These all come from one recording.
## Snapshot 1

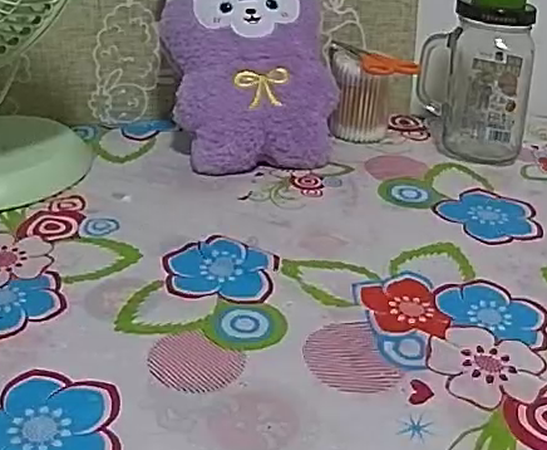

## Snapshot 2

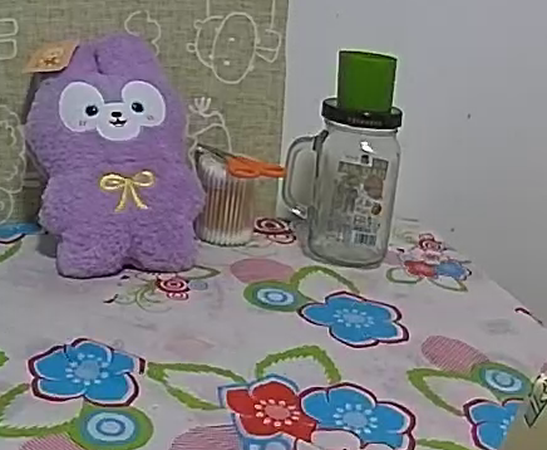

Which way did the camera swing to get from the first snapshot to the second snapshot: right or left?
right
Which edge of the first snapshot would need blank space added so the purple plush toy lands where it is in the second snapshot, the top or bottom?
top
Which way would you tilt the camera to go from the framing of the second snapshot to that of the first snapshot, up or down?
down
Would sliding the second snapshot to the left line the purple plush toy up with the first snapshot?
no
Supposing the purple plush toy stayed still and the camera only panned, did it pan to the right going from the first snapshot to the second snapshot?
yes
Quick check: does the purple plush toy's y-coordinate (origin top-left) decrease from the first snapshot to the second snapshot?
no
